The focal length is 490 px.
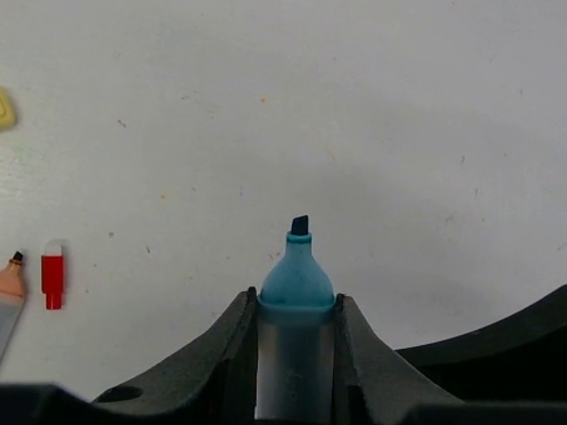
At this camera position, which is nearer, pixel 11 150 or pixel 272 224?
pixel 11 150

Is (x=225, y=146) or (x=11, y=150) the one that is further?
(x=225, y=146)

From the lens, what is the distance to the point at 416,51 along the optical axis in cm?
45.9

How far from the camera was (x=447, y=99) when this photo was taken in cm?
47.4

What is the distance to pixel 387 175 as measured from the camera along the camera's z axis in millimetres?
437

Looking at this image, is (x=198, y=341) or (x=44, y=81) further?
(x=44, y=81)

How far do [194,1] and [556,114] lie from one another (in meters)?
0.416

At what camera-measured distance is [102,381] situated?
1.077 ft

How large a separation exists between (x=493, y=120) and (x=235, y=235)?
1.001 feet

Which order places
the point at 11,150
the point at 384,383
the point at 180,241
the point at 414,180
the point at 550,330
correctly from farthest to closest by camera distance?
the point at 414,180, the point at 180,241, the point at 11,150, the point at 550,330, the point at 384,383

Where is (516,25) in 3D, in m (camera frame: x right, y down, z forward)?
(0.251, -0.202, 0.522)

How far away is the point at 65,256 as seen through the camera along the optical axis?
324mm

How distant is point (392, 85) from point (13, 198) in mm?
314

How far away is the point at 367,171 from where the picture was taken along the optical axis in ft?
1.405

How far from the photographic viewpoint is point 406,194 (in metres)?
0.446

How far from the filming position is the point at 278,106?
0.396 m

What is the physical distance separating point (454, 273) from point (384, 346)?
39.9 cm

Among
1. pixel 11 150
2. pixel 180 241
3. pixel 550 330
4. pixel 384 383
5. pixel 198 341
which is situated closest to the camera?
pixel 384 383

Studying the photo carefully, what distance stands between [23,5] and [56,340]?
0.694 ft

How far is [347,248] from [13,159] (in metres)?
0.250

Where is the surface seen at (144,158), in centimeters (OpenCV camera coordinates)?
(-9.5, -3.7, 34.9)

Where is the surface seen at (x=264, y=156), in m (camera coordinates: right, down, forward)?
(-0.014, -0.043, 0.388)

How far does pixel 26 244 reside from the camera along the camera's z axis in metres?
0.316
